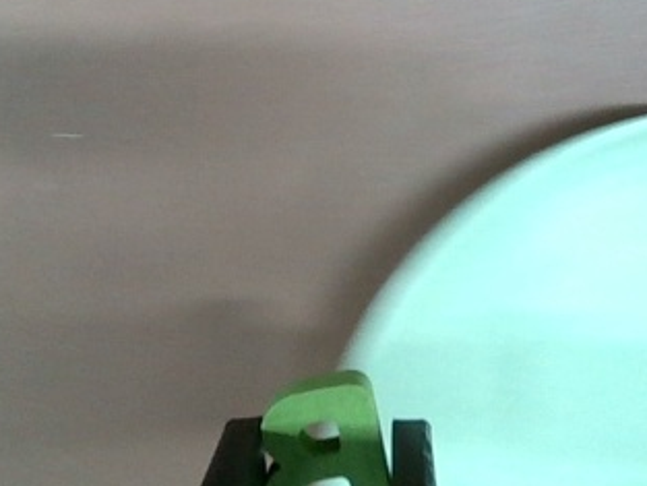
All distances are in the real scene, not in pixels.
| Euclidean the spot at pixel (379, 243)–the spot at pixel (366, 435) | 7 centimetres. |
| camera depth of the spot at pixel (379, 243) | 21 centimetres. |
| point-to-point distance the spot at pixel (340, 356)–the spot at pixel (141, 224) | 6 centimetres. |
| the spot at pixel (141, 224) depth value | 22 centimetres. |
| estimated depth of the spot at pixel (366, 435) | 15 centimetres. |
| camera range to the spot at pixel (267, 418) | 15 centimetres. |
| the spot at pixel (340, 356) camera range | 22 centimetres. |
| depth to the spot at pixel (542, 143) | 21 centimetres. |
